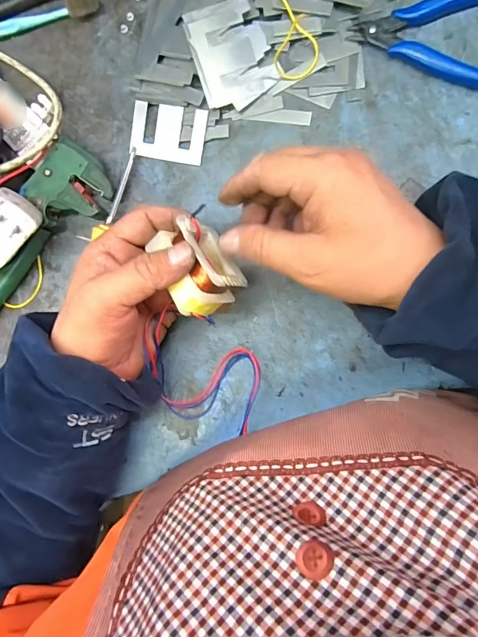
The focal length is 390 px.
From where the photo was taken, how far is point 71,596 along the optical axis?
0.227m

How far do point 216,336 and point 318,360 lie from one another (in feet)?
0.292

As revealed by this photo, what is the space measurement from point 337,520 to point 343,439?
1.75 inches

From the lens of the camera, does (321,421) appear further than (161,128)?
No

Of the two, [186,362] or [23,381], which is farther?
[186,362]

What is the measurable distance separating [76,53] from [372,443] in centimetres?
40.4

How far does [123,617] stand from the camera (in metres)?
0.199

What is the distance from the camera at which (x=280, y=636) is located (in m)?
0.154

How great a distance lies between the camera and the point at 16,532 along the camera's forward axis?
291 mm

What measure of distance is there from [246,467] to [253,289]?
0.148 m

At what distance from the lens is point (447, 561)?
174 millimetres

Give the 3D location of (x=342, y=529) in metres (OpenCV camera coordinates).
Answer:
(0.052, 0.106, 0.199)

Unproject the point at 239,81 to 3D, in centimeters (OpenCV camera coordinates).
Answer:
(0.0, -19.5, 31.7)

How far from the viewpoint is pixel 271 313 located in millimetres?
330

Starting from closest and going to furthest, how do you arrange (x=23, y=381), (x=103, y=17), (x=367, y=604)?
(x=367, y=604) < (x=23, y=381) < (x=103, y=17)

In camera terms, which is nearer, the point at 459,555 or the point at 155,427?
the point at 459,555

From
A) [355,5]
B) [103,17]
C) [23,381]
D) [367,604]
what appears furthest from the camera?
[103,17]

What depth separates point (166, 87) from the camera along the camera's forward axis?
1.063ft

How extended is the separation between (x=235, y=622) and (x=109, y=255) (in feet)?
0.710

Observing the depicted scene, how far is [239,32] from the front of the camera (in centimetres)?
31.1

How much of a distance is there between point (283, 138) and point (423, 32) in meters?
0.132

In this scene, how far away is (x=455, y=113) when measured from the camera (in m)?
0.298

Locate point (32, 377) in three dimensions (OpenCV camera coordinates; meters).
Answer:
(-0.133, 0.038, 0.256)
